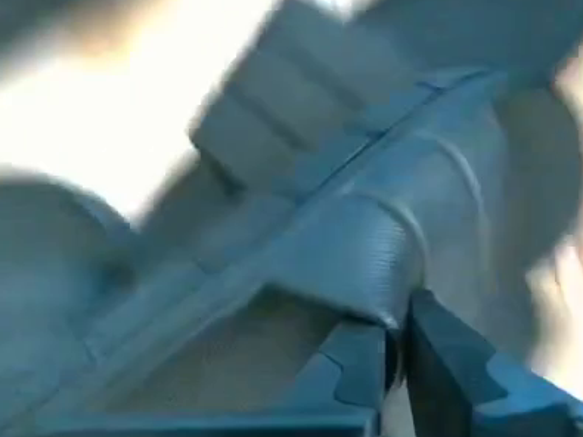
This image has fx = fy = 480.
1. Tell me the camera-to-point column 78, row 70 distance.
30.1 cm.
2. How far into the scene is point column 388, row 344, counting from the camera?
8.3 cm.
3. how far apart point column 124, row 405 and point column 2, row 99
21.1 cm.
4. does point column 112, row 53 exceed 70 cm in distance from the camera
No.
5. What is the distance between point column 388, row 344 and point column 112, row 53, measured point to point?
27.6 cm.
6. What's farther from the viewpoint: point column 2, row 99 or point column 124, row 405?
Point column 2, row 99.
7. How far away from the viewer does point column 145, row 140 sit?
28.4 cm.
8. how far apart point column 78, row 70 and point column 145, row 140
6.4 cm.
